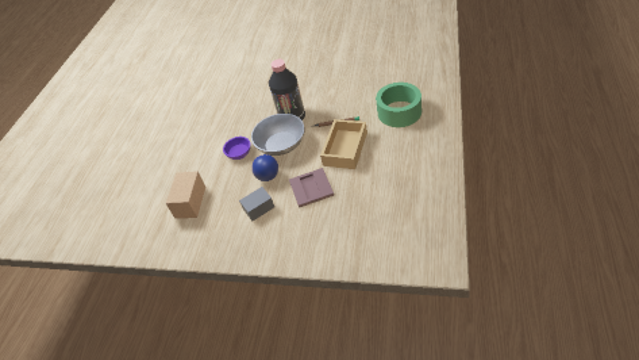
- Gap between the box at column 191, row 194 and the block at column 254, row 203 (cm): 9.6
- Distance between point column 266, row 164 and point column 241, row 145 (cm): 14.7
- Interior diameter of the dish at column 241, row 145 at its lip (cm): 5.6
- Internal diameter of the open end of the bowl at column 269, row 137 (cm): 11.5
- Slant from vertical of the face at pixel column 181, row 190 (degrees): 90
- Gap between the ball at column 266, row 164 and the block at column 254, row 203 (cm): 2.4
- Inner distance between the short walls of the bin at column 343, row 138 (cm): 10.0
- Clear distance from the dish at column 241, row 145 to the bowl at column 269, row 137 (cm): 1.2
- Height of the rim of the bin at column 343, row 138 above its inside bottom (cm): 2.7
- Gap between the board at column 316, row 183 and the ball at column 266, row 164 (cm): 2.7
